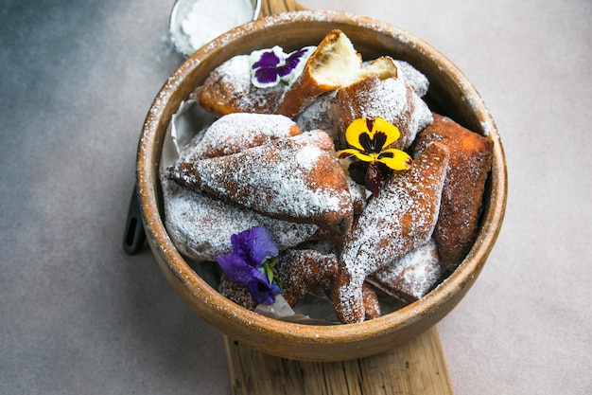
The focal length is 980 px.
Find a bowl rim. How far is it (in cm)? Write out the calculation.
Position in the image: (301, 329)
Edge pixels: (136, 181), (502, 215)
Span in the image = sqrt((502 - 136)^2 + (215 - 181)^2) = 368 px
Actual span: about 24.4 cm
Distance from the camera = focal length * actual span / span in the image = 980 * 24.4 / 368 = 65.0 cm
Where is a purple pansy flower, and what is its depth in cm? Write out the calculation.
Position in the image: (252, 263)
Edge pixels: (244, 231), (264, 303)
Span in the image = sqrt((264 - 244)^2 + (303 - 231)^2) = 75 px
Actual span: about 4.8 cm
Distance from the camera = focal length * actual span / span in the image = 980 * 4.8 / 75 = 62.7 cm
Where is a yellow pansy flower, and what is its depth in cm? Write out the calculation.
Position in the image: (374, 152)
Edge pixels: (366, 117), (379, 191)
Span in the image = sqrt((379 - 366)^2 + (191 - 117)^2) = 75 px
Actual span: about 4.9 cm
Distance from the camera = focal length * actual span / span in the image = 980 * 4.9 / 75 = 64.0 cm
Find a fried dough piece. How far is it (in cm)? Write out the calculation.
Position in the image: (280, 180)
Edge pixels: (174, 167), (348, 189)
Span in the image = sqrt((348 - 174)^2 + (189 - 167)^2) = 175 px
Actual span: about 11.3 cm
Distance from the camera = focal length * actual span / span in the image = 980 * 11.3 / 175 = 63.3 cm
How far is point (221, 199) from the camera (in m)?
0.657
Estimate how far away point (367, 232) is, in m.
0.646
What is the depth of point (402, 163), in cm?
64.8
